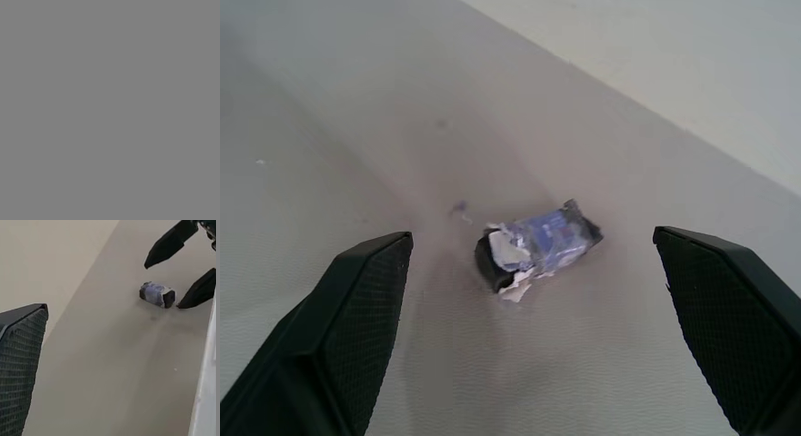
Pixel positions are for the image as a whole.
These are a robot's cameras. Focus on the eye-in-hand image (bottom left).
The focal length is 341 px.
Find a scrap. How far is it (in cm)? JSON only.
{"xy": [157, 295], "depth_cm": 35.4}
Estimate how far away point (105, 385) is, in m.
0.283
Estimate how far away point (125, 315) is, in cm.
35.7
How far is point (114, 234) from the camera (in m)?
0.527
